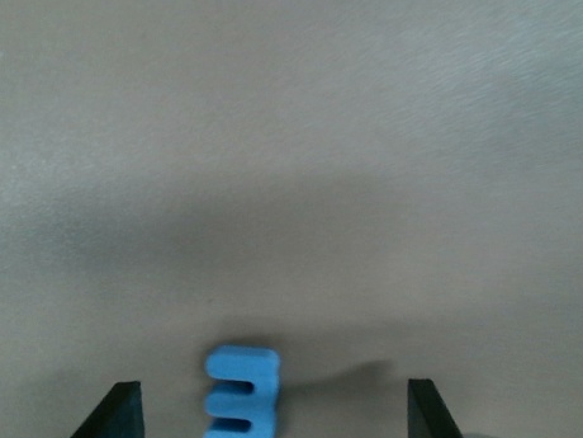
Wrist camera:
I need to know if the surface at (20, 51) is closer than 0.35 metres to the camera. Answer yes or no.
Yes
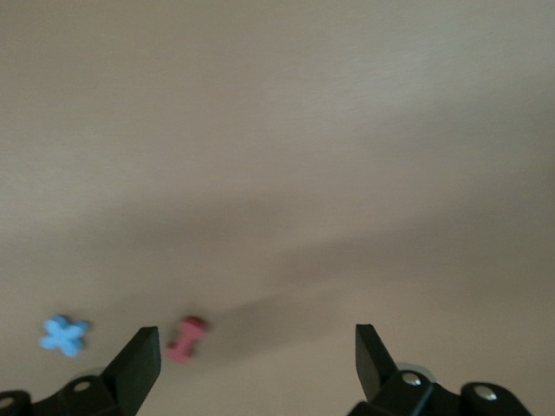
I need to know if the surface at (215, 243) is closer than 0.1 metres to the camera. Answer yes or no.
No
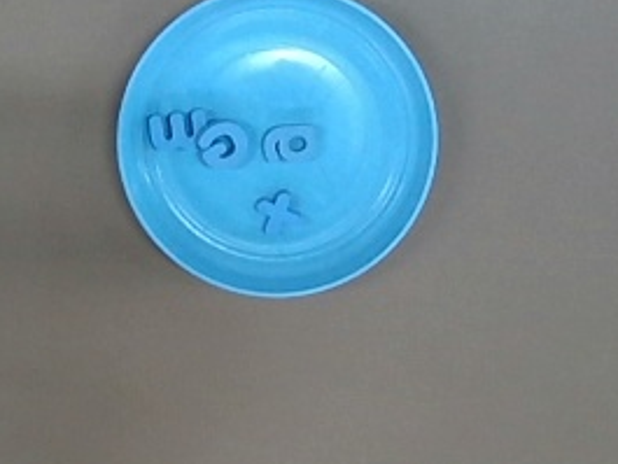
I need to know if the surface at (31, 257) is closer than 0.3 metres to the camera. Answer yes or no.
No
